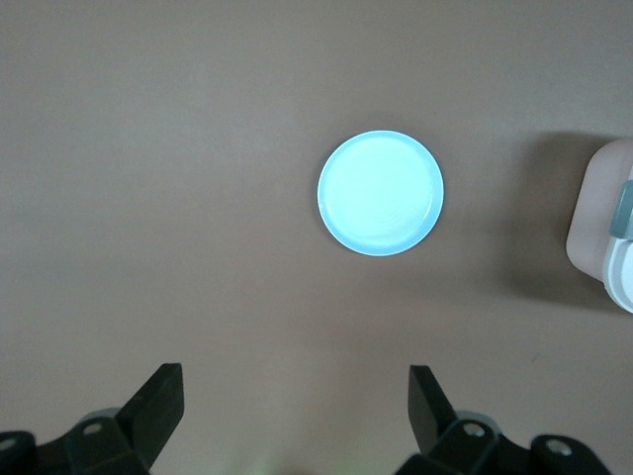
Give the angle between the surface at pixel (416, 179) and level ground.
4 degrees
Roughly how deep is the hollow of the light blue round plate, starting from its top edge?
10mm
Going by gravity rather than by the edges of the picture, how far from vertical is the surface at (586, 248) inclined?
8 degrees
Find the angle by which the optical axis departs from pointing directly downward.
11 degrees
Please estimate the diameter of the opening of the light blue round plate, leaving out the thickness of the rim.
172mm
